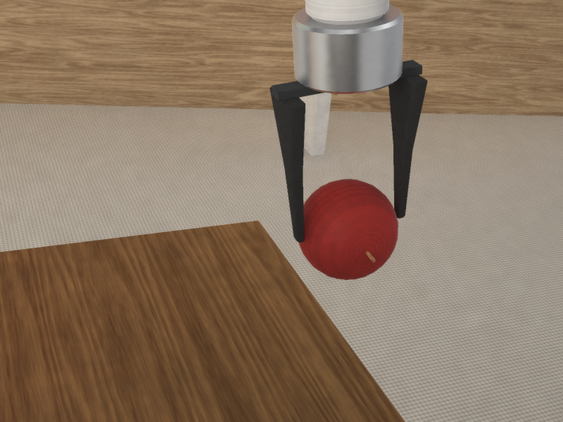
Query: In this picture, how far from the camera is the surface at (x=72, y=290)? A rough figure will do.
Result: 1.0 m
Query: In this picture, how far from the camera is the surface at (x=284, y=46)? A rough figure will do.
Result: 3.5 m
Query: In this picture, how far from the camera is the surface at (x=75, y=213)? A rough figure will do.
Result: 2.6 m
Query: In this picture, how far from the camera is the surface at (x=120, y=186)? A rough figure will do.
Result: 2.8 m
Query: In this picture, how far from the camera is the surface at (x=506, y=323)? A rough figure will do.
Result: 2.2 m
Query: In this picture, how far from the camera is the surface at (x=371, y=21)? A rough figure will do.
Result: 0.4 m
